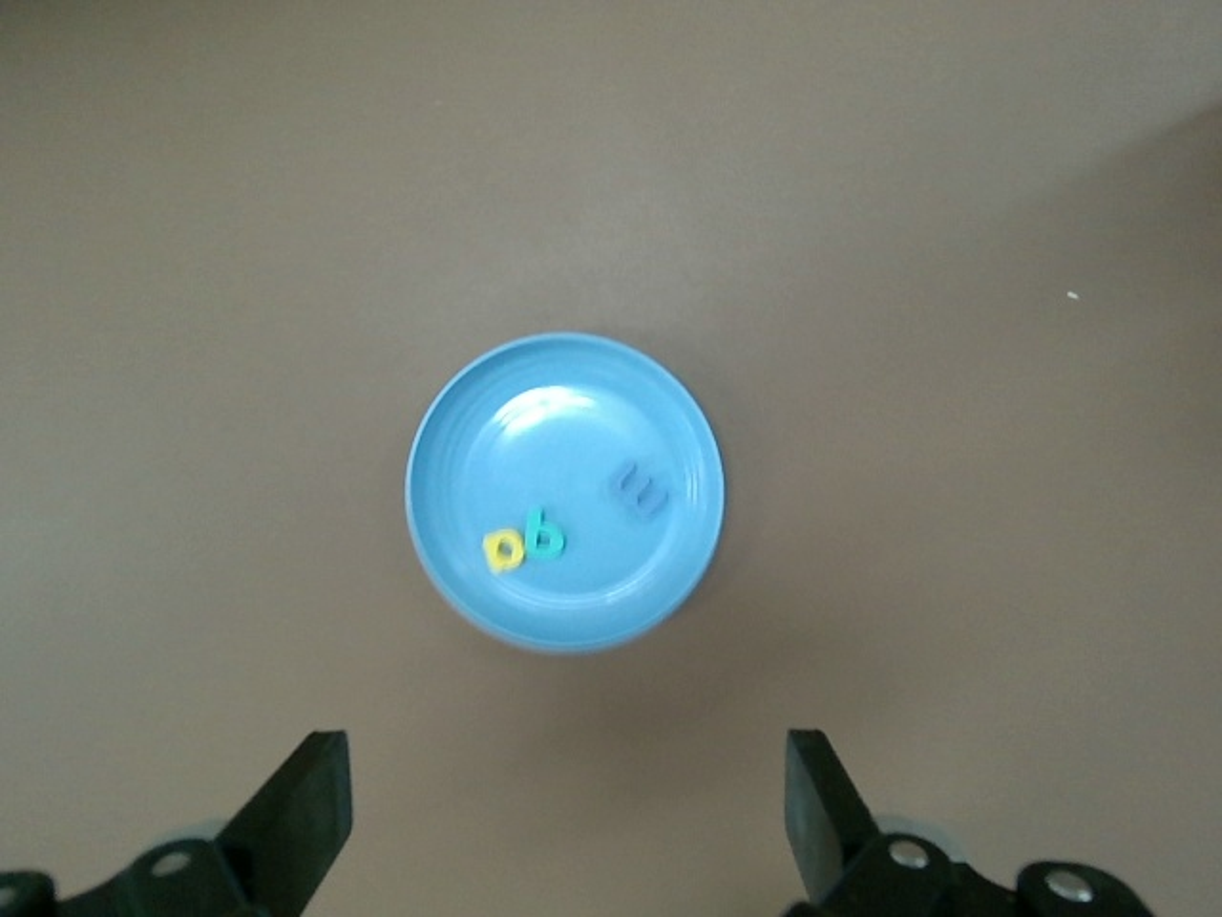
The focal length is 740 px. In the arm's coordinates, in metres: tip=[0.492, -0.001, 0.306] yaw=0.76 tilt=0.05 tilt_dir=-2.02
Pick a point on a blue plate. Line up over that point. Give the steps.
Blue plate: pixel (573, 411)
Where the gripper would land: (623, 512)
Offset right in the picture ≈ -0.031 m
Offset up in the picture ≈ 0.065 m
Picture right, in the arm's axes = (cos(yaw), sin(yaw)) = (cos(0.76), sin(0.76)) = (0.725, 0.689)
Picture up, in the arm's axes = (-sin(yaw), cos(yaw)) = (-0.689, 0.725)
Move = offset right * picture right + offset up * picture up = -0.031 * (0.725, 0.689) + 0.065 * (-0.689, 0.725) = (-0.067, 0.026) m
Goal = tip + move = (0.492, -0.001) + (-0.067, 0.026) = (0.425, 0.025) m
Length of the move = sqrt((-0.067)^2 + 0.026^2) = 0.072 m
Already lined up (within 0.02 m)? 0.072 >= 0.02, so no
